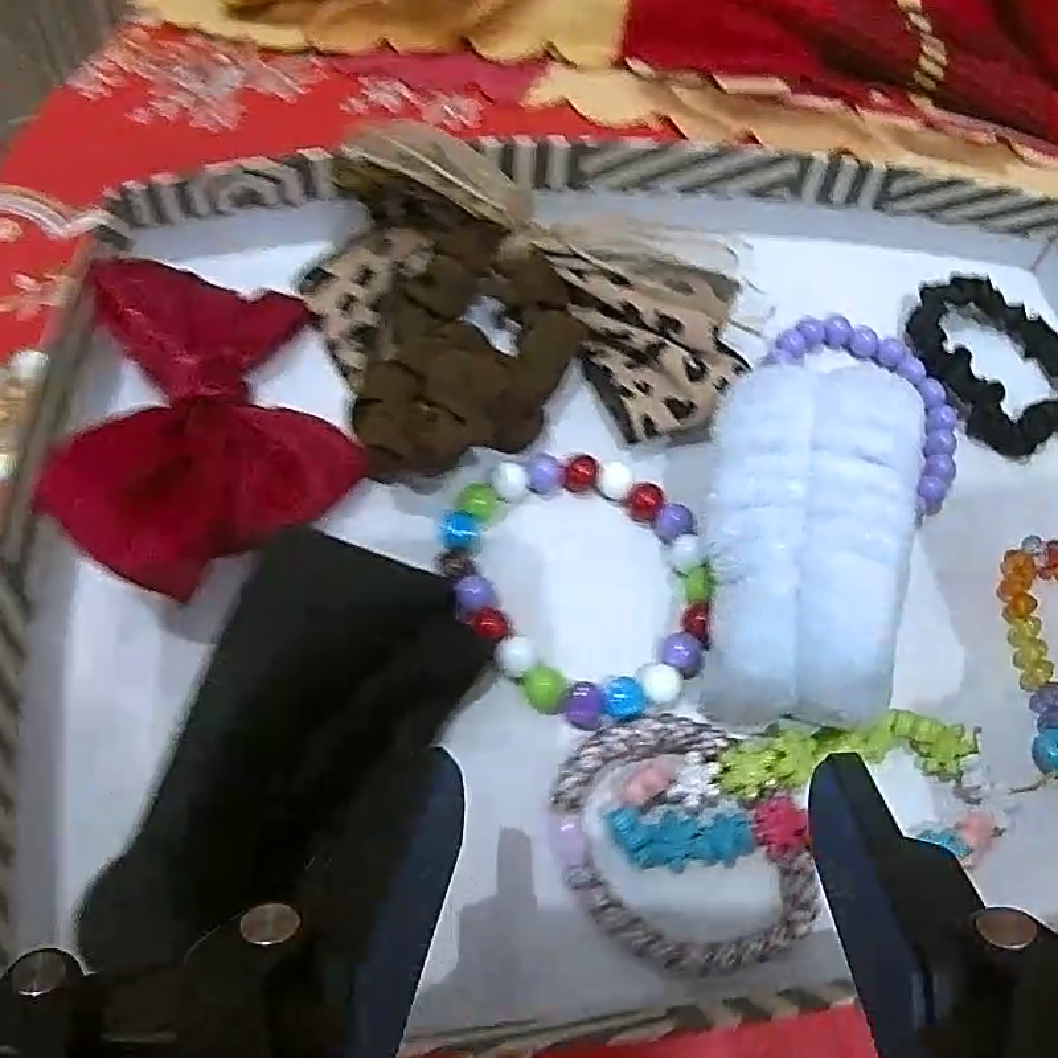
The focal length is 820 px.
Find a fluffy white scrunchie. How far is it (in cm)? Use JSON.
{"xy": [815, 517], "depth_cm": 16.5}
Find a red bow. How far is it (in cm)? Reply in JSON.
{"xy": [176, 487], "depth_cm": 16.7}
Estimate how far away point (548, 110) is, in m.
0.279
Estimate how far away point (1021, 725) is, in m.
0.197
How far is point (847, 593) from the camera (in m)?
0.160
